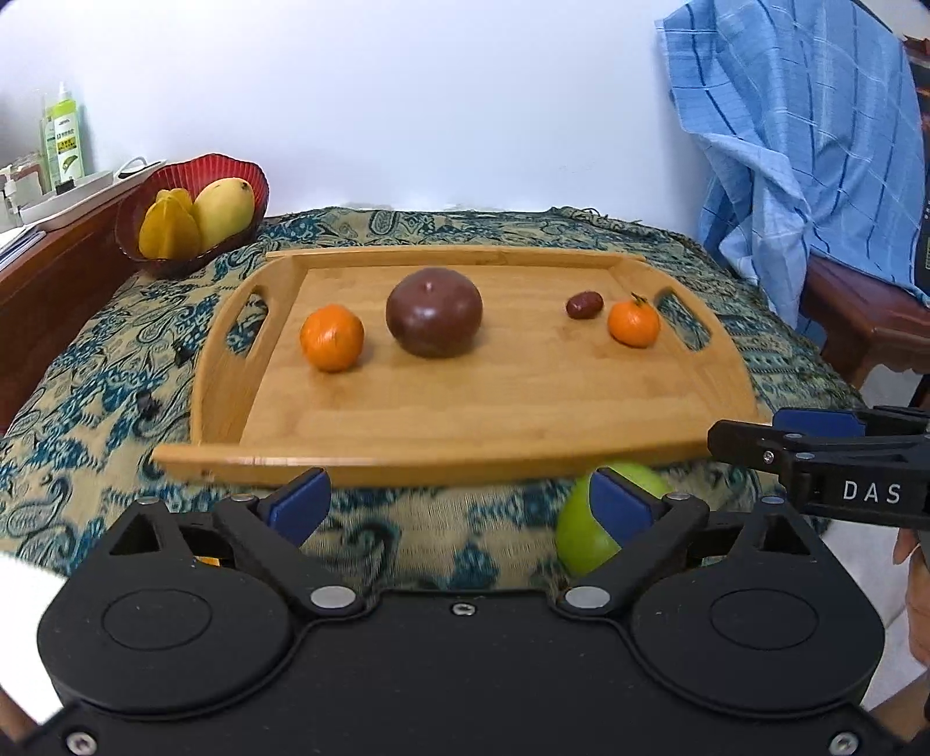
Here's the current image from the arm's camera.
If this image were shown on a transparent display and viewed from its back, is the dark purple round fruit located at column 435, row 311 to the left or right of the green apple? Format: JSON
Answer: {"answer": "right"}
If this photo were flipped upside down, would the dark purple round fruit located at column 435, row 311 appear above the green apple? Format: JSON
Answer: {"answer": "no"}
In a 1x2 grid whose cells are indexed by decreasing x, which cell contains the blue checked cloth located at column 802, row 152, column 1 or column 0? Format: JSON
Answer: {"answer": "column 0"}
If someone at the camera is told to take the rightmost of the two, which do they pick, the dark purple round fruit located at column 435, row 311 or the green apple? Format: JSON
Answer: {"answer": "the green apple"}
